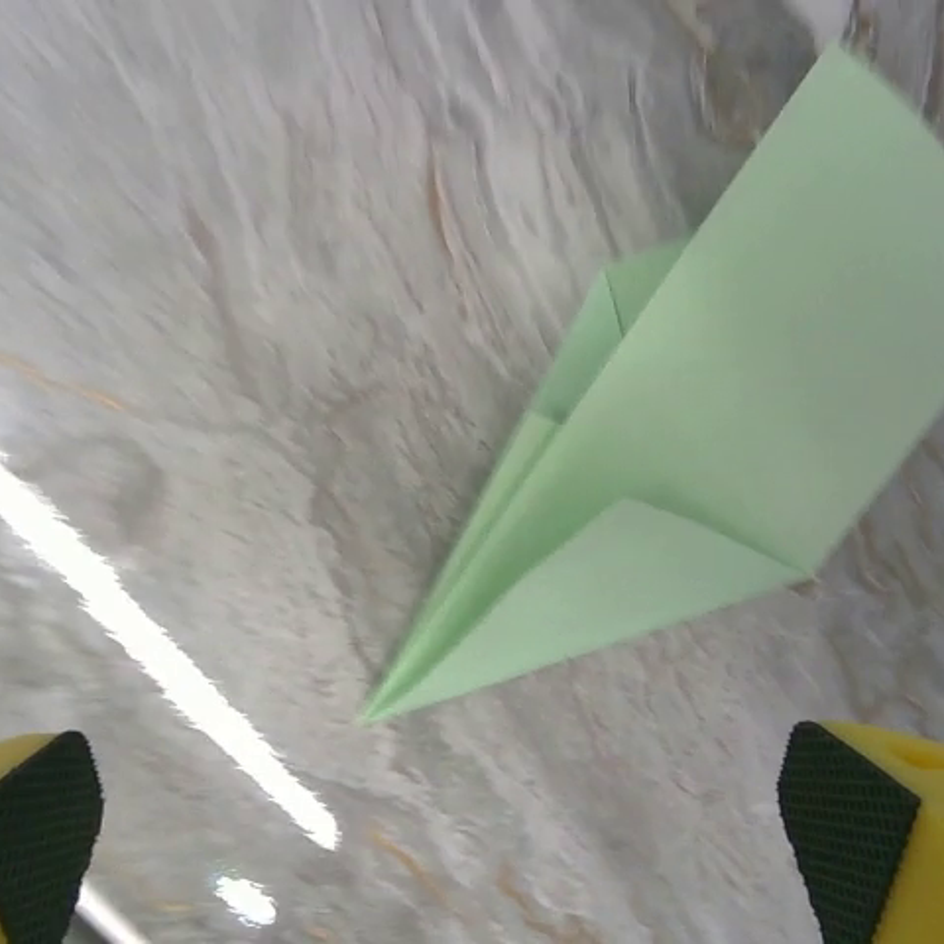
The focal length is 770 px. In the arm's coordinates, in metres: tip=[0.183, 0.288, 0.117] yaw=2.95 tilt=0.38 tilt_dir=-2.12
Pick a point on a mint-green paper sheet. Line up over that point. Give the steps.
Mint-green paper sheet: pixel (750, 372)
Where the gripper would land: (380, 575)
Gap right in the image ≈ 0.089 m
Gap up in the image ≈ 0.050 m
Image right, in the arm's axes = (cos(yaw), sin(yaw)) = (cos(2.95), sin(2.95)) = (-0.982, 0.190)
Image up, in the arm's axes = (-sin(yaw), cos(yaw)) = (-0.190, -0.982)
Move = gap right * image right + gap up * image up = 0.089 * (-0.982, 0.190) + 0.050 * (-0.190, -0.982) = (-0.097, -0.032) m
New position = tip + move = (0.183, 0.288) + (-0.097, -0.032) = (0.086, 0.256) m
Distance to move = sqrt((-0.097)^2 + (-0.032)^2) = 0.102 m
Lined up already (within 0.02 m)? 0.102 >= 0.02, so no
